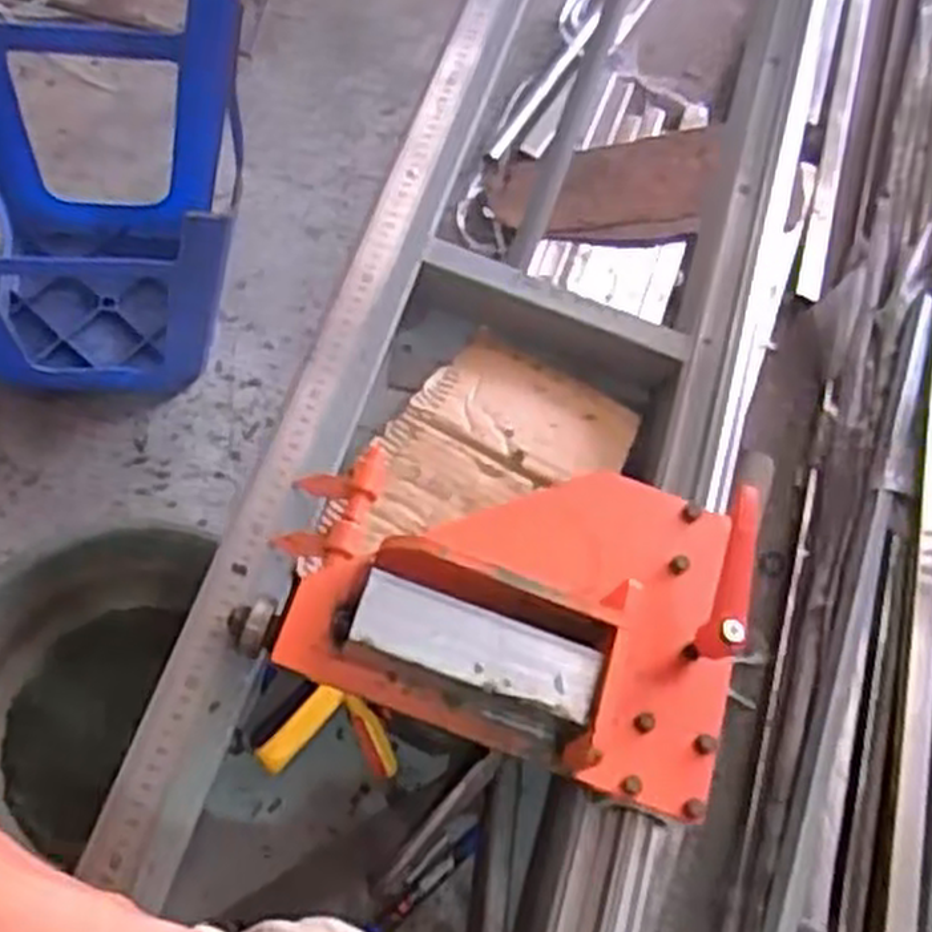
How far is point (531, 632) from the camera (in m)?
0.56
